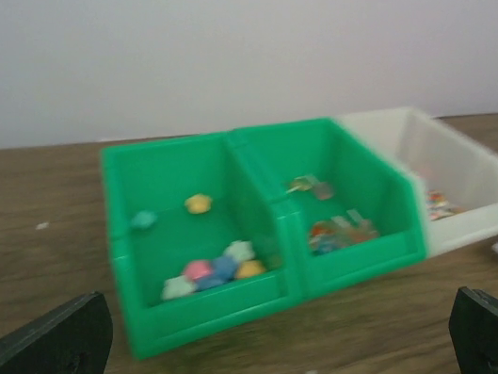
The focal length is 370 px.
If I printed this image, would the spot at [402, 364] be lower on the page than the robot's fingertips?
Yes.
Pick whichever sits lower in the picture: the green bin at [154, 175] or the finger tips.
In the picture, the finger tips appear lower than the green bin at [154, 175].
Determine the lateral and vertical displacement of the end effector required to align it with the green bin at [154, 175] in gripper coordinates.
Move 12.1 centimetres to the left and 7.6 centimetres down.
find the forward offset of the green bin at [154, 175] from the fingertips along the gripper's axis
About 25.4 centimetres along the axis.
